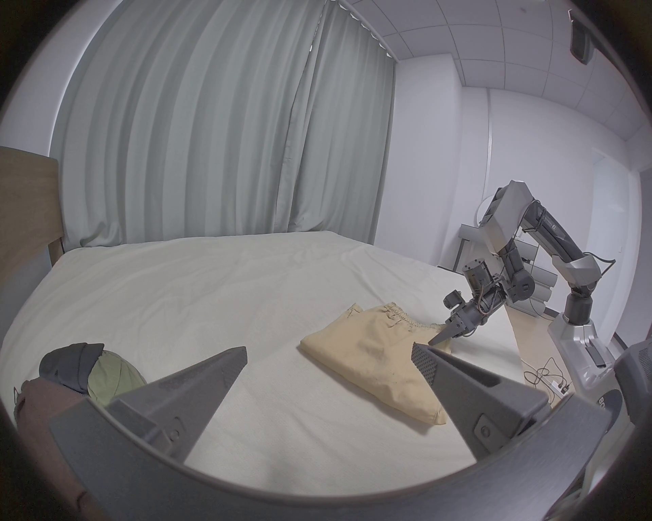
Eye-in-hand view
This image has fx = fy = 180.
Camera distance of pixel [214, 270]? 21.7 inches
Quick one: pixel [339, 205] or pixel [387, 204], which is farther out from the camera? pixel [387, 204]
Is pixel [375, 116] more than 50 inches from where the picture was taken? yes
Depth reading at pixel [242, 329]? 12.9 inches
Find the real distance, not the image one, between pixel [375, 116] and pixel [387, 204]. 41.3 inches
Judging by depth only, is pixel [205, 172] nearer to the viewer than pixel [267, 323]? no
